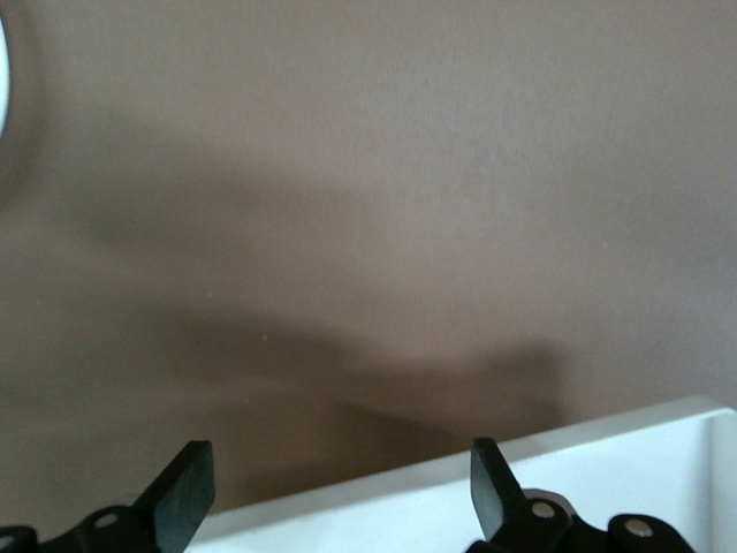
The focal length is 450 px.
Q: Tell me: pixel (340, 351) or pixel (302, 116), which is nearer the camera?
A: pixel (302, 116)
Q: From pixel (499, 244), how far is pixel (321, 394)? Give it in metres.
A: 0.116
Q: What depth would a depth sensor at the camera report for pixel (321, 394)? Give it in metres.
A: 0.227
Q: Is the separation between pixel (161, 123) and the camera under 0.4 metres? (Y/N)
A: Y
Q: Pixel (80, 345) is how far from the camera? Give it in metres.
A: 0.209
